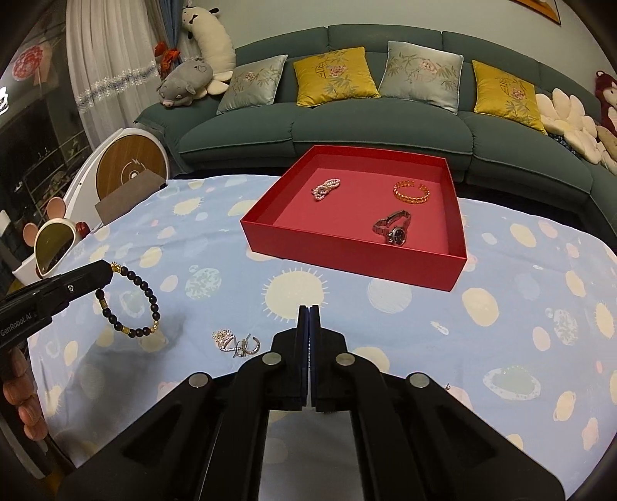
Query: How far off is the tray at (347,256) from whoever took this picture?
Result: 23.3 centimetres
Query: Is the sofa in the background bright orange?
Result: No, it's dark green.
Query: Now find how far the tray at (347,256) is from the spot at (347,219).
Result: 9.6 centimetres
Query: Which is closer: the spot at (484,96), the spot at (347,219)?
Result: the spot at (347,219)
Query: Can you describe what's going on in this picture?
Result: A gripper holds a black and gold beaded bracelet over a table with a blue patterned cloth, where a red box holds a watch and other jewelry, with a green sofa and cushions behind.
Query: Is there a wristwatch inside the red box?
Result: Yes, a wristwatch is lying in the red box.
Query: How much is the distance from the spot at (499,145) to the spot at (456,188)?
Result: 30.2 centimetres
